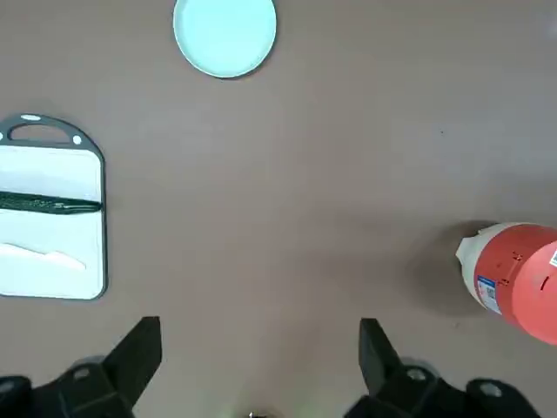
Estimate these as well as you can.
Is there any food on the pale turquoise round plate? No, the part of the plate in view is empty.
How long would a straight line from the surface at 537,107 to the spot at pixel 515,284 be? (in cm) Reply in plain English. Straight line: 36cm.
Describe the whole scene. A plain greyish-brown surface is seen from above, with the two black jaws of a gripper at the bottom edge. On the left is a white cutting board with a dark grey edge, holding a cucumber and a white knife, and a pale turquoise round plate sits at the top. On the right is a rounded red and white object with a label on its side.
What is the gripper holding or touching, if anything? Nothing, its jaws are empty.
Please give distance of the surface at 91,124 from the surface at 153,400. (in cm) Reply in plain English. It comes to 59cm.
